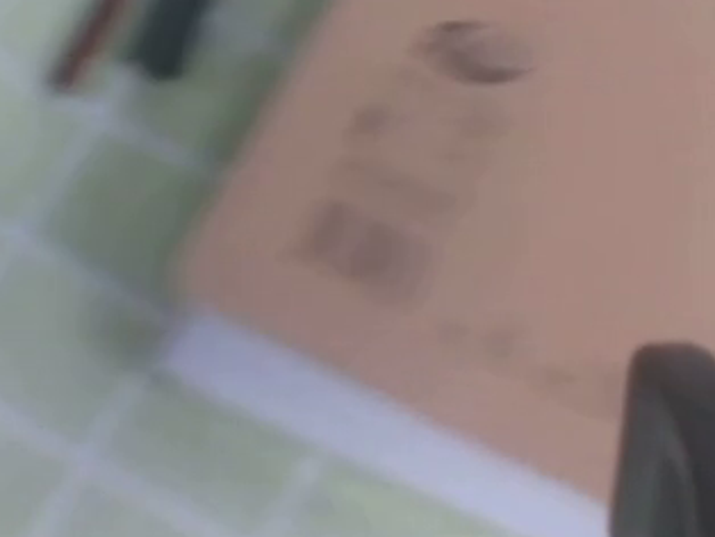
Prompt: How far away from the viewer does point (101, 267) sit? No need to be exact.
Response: Approximately 14 inches.

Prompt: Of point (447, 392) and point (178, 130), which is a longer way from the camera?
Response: Point (178, 130).

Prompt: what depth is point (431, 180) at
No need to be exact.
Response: Approximately 13 inches.

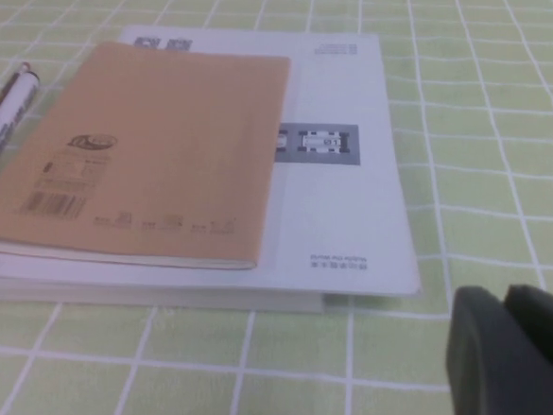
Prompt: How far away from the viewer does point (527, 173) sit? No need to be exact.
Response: Approximately 14 inches.

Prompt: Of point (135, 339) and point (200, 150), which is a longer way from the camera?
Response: Point (200, 150).

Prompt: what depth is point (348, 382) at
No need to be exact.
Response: Approximately 10 inches.

